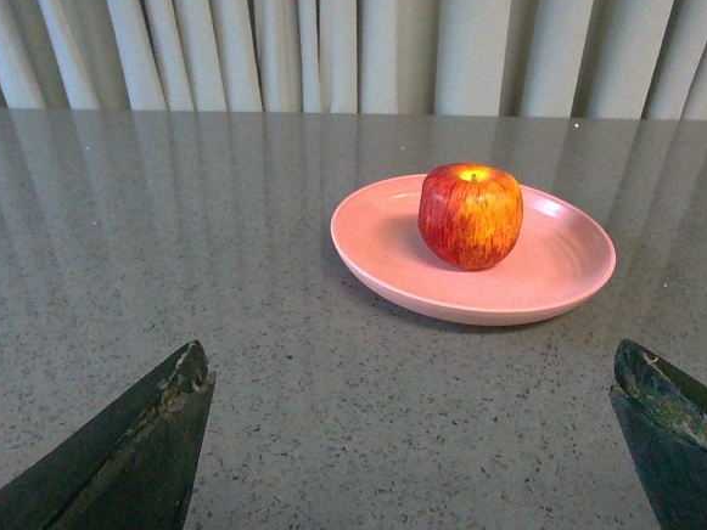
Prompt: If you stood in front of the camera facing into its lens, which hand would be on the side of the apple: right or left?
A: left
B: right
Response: A

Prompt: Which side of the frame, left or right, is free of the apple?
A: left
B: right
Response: A

